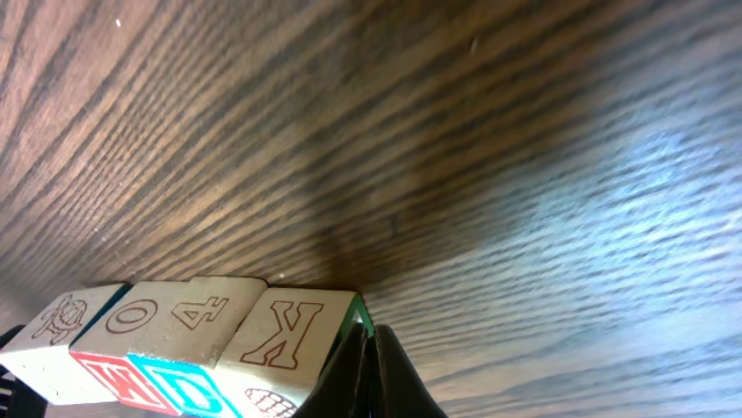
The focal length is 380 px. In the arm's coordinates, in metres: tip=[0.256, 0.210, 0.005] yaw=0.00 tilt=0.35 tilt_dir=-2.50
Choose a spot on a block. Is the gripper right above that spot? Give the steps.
Block: pixel (37, 359)
Going straight down, the gripper lands at: (380, 304)
Error right in the picture ≈ -0.113 m
Error up in the picture ≈ -0.033 m
Picture right, in the arm's axes = (cos(yaw), sin(yaw)) = (cos(0.00), sin(0.00)) = (1.000, 0.000)
Picture up, in the arm's axes = (-sin(yaw), cos(yaw)) = (0.000, 1.000)
Move = error right * picture right + error up * picture up = -0.113 * (1.000, 0.000) + (-0.033) * (0.000, 1.000) = (-0.113, -0.033) m
New position = tip + move = (0.256, 0.210) + (-0.113, -0.033) = (0.143, 0.177) m
Distance to move = sqrt((-0.113)^2 + (-0.033)^2) = 0.118 m
Lined up (within 0.02 m)? 0.118 >= 0.02, so no
